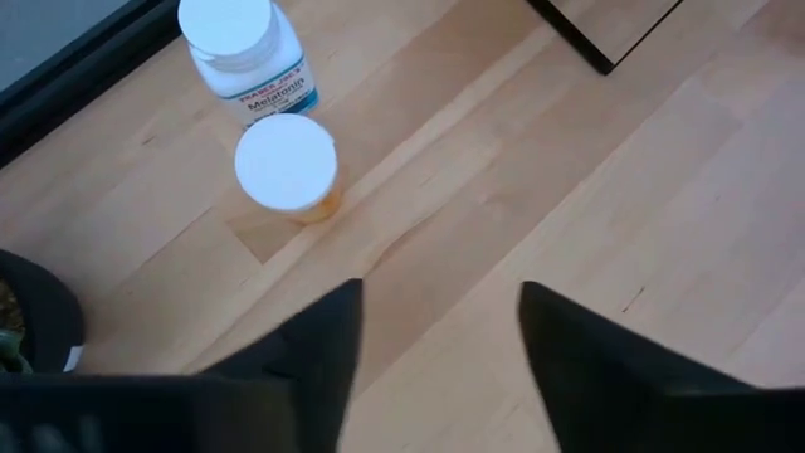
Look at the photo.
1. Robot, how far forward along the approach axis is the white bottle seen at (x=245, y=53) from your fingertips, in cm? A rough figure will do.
9 centimetres
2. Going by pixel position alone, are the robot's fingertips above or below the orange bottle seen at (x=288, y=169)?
below
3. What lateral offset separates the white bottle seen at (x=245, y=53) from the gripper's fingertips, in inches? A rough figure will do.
left 3 inches
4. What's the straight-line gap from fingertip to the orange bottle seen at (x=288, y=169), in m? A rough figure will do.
0.11 metres
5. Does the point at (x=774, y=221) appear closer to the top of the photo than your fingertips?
yes
